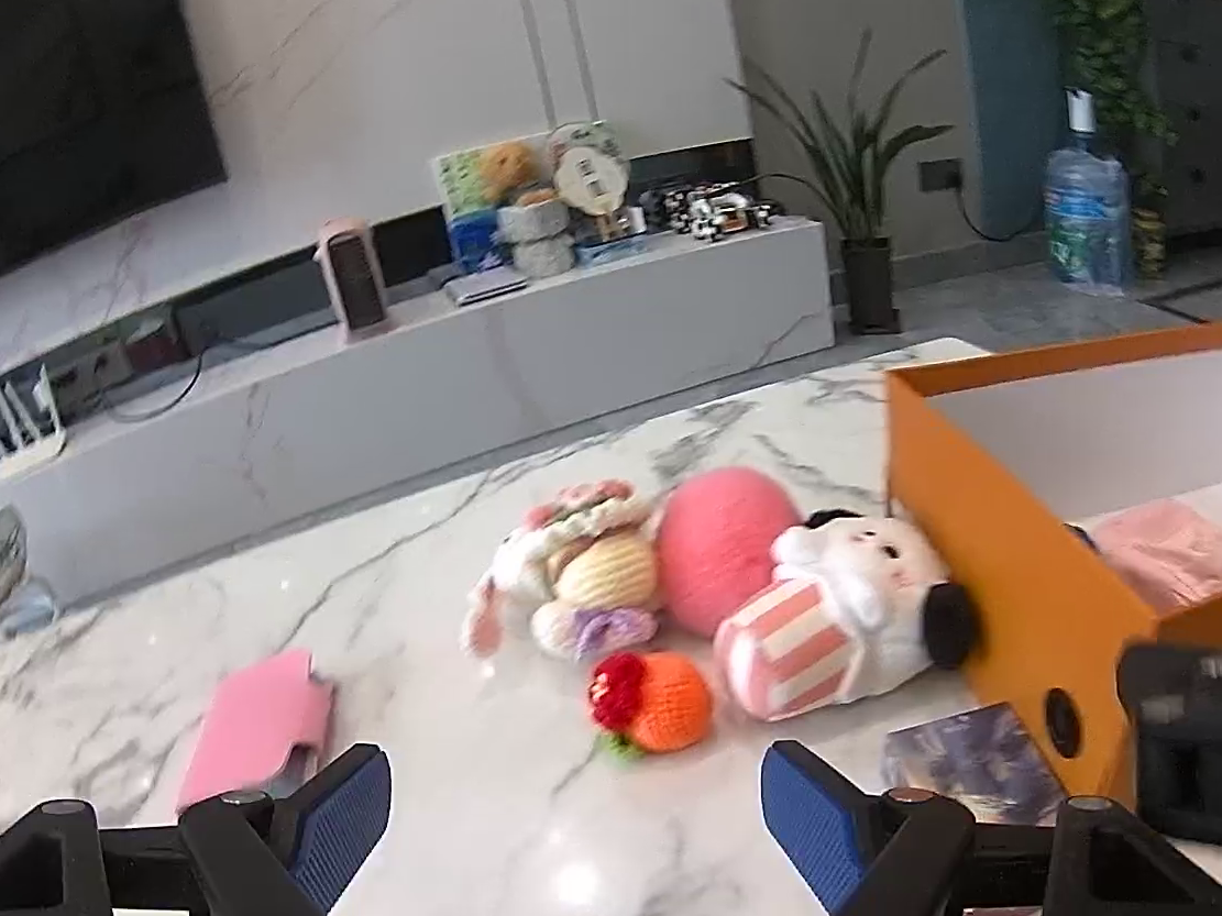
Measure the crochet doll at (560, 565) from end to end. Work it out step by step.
Real size ≈ 7.6 cm
Edges: (560, 493), (560, 657)
Size in pixels = 657 - 493 = 164 px
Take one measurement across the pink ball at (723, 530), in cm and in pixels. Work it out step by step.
Real size ≈ 8.4 cm
Edges: (675, 625), (755, 469)
Size in pixels = √((755 - 675)² + (625 - 469)²) = 175 px
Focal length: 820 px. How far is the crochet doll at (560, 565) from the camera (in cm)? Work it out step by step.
Distance = focal length · real size / size in pixels = 820 · 7.6 / 164 = 38.0 cm
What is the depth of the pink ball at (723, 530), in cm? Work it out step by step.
Distance = focal length · real size / size in pixels = 820 · 8.4 / 175 = 39.4 cm
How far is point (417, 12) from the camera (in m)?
1.403
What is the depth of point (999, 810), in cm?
25.5
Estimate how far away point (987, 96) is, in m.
1.852
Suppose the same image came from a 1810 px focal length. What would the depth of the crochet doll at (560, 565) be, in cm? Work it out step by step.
Distance = focal length · real size / size in pixels = 1810 · 7.6 / 164 = 83.9 cm
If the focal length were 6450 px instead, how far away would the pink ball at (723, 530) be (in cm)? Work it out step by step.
Distance = focal length · real size / size in pixels = 6450 · 8.4 / 175 = 309.6 cm
